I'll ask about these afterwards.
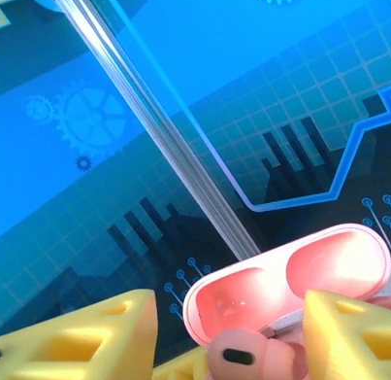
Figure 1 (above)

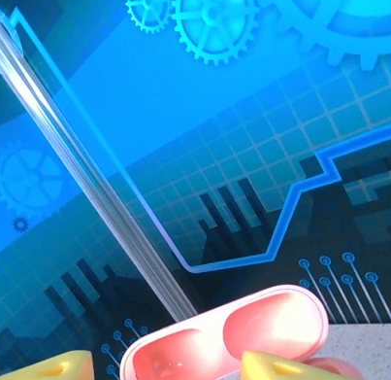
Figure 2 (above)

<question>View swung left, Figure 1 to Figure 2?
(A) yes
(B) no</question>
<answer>B</answer>
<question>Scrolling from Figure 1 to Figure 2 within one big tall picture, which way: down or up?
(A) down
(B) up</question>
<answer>B</answer>
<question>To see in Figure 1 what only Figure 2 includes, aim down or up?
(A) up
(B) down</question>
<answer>A</answer>
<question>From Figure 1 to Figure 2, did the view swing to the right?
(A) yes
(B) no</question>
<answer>A</answer>
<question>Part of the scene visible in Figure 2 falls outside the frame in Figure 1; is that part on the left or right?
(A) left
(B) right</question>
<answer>B</answer>
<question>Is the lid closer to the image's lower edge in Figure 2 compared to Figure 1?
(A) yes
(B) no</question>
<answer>A</answer>
